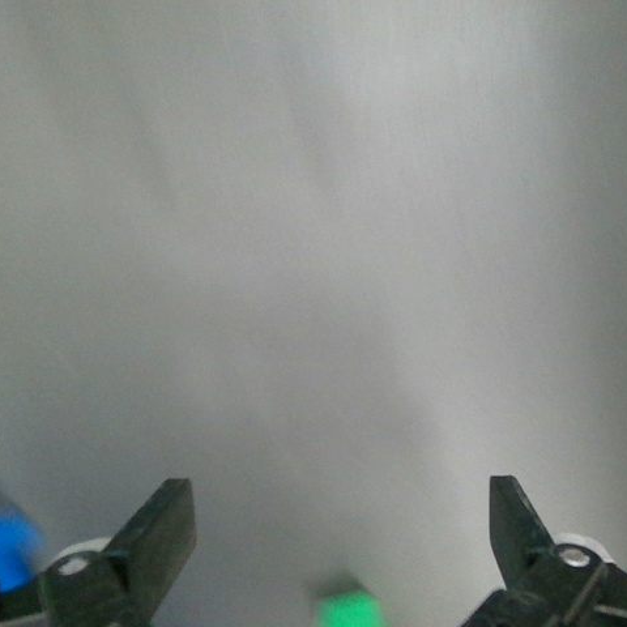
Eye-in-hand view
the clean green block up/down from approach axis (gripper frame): Down by 0.166 m
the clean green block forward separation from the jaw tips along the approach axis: 0.189 m
